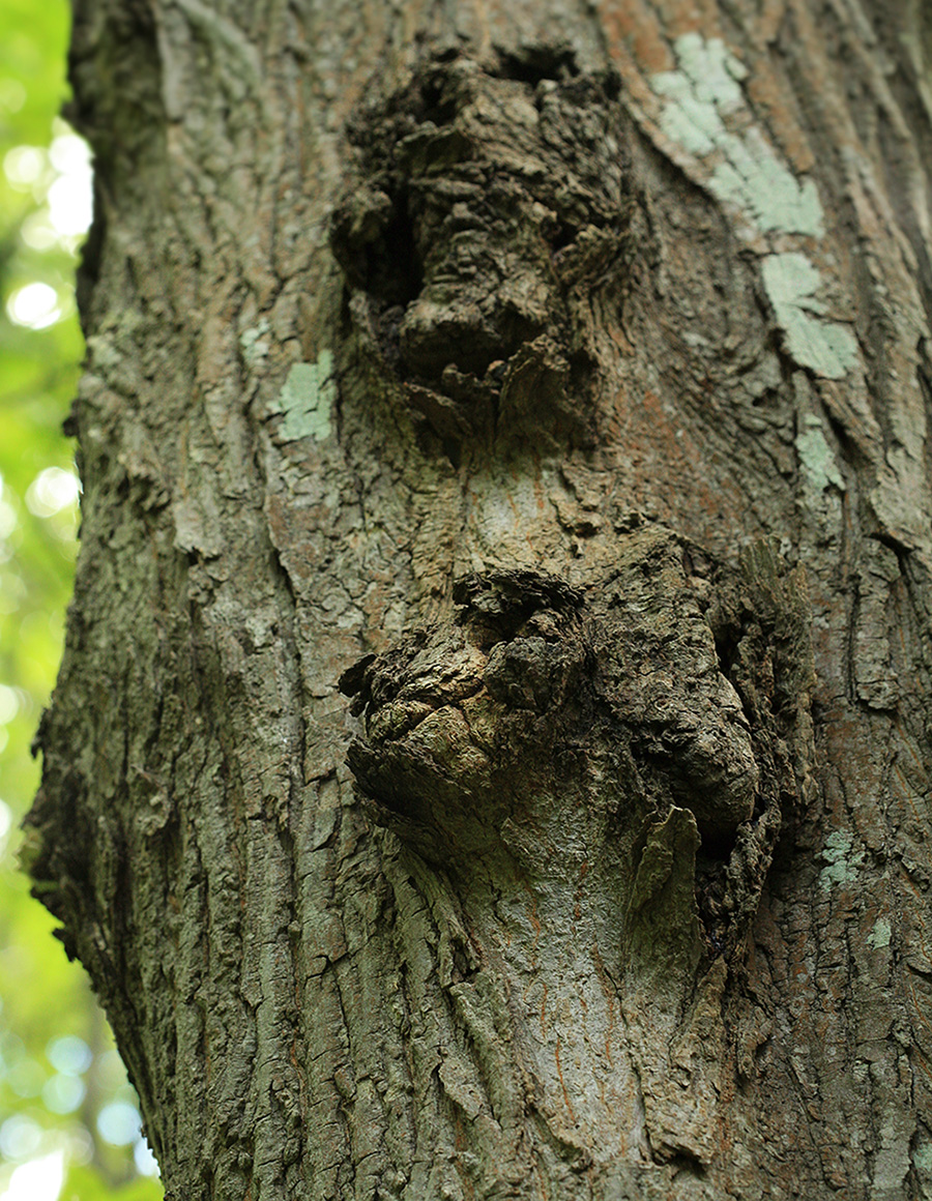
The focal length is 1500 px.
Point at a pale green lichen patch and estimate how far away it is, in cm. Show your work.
Position in the image: (733, 149)
Edge pixels: (675, 44), (812, 235)
Size in pixels = sqrt((812 - 675)**2 + (235 - 44)**2) = 235 px
Actual size ~ 8.9 cm
Distance = focal length * actual size / size in pixels = 1500 * 8.9 / 235 = 56.8 cm
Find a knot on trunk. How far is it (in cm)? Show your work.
Position in the image: (596, 726)
Edge pixels: (348, 751), (806, 704)
Size in pixels = sqrt((806 - 348)**2 + (751 - 704)**2) = 460 px
Actual size ~ 12.6 cm
Distance = focal length * actual size / size in pixels = 1500 * 12.6 / 460 = 41.1 cm
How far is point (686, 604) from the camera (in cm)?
43.0
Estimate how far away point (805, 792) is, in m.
0.429
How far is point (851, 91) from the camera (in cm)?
59.8
